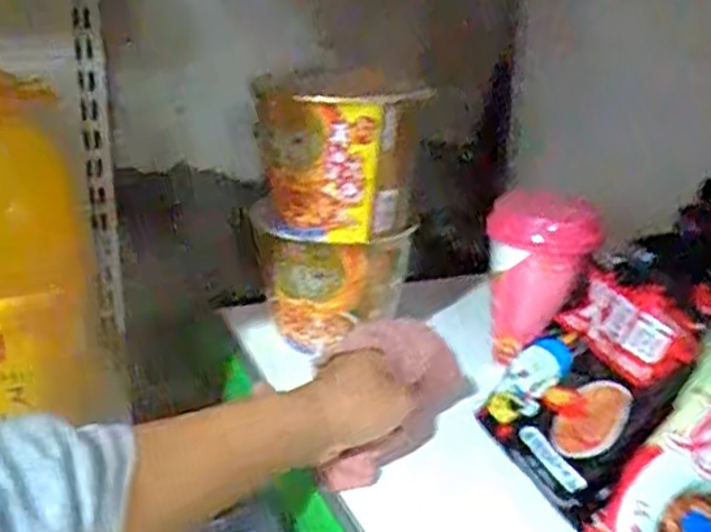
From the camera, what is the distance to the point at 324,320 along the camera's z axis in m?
0.64

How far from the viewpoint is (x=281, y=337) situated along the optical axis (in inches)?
26.12

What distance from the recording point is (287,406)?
1.494 ft

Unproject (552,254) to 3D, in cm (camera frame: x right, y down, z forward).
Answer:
(13.7, -0.8, 57.1)

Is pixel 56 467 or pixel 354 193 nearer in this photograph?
pixel 56 467

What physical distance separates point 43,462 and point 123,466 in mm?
54

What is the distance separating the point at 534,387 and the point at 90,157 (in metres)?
0.43

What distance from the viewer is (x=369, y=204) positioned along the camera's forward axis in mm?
593

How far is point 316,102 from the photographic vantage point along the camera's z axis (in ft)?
1.82

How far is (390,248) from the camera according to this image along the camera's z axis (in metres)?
0.62

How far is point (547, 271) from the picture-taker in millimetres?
579

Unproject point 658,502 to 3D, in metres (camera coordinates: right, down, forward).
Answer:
(0.153, 0.120, 0.412)

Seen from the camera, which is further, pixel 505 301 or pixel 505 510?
pixel 505 510

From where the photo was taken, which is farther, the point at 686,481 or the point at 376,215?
the point at 376,215

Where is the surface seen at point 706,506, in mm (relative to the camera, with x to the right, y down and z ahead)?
(168, 115, 390)

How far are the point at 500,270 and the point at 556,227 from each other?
0.06 meters

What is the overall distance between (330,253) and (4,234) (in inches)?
10.15

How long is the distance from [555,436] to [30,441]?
0.30 m

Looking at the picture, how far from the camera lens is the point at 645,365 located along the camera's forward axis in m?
0.47

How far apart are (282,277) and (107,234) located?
0.20 m

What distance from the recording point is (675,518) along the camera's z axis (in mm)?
398

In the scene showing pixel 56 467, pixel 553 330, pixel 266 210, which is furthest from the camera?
pixel 266 210

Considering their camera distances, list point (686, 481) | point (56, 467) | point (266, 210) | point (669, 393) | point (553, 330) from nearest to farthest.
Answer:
point (56, 467)
point (686, 481)
point (669, 393)
point (553, 330)
point (266, 210)
